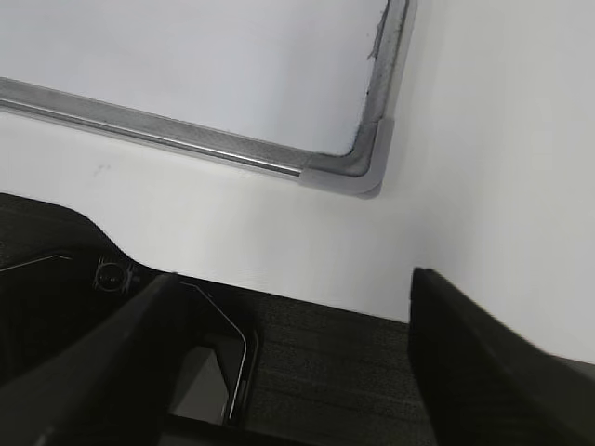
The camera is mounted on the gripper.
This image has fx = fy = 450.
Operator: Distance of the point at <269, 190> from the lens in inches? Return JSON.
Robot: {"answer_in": 10.7}
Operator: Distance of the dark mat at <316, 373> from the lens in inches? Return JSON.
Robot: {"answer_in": 41.0}
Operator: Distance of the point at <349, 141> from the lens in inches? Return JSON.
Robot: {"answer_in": 10.5}
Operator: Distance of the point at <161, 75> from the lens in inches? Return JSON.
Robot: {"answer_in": 10.5}
